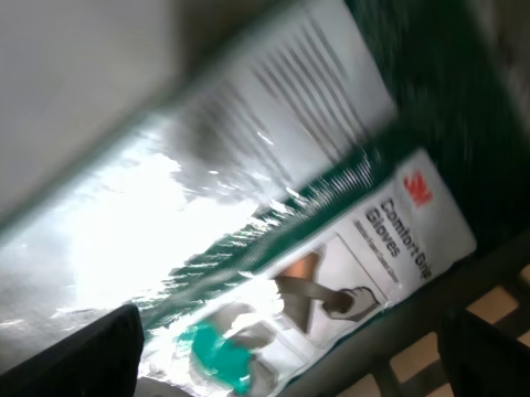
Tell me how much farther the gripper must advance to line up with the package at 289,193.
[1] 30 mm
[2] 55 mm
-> 2
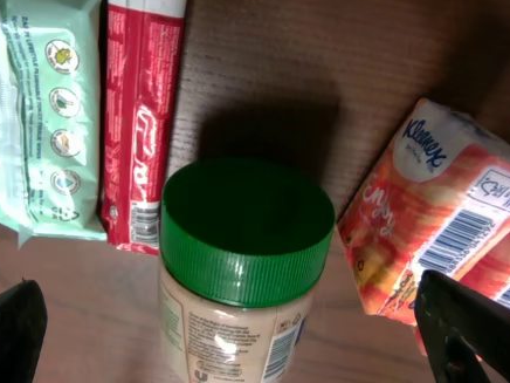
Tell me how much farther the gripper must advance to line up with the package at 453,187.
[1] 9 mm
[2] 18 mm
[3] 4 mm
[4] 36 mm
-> 4
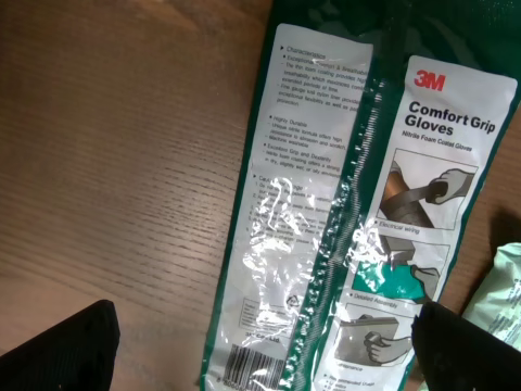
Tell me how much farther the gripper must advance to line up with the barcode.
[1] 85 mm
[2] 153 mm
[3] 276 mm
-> 1
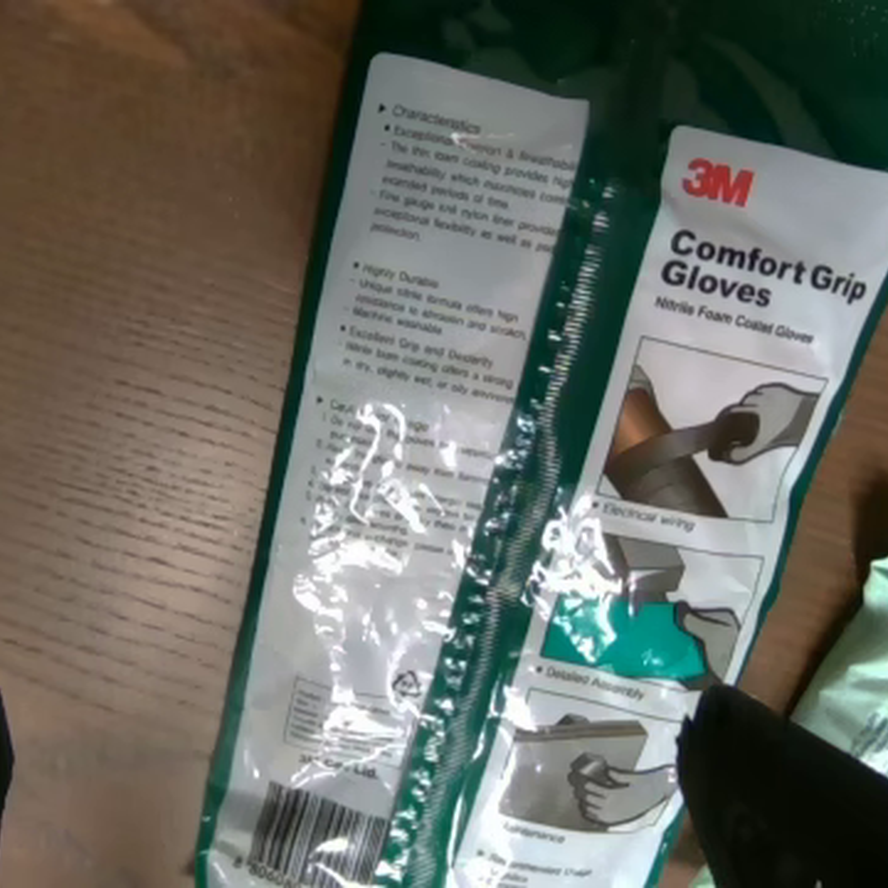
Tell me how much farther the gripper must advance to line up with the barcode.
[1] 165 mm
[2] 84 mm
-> 2
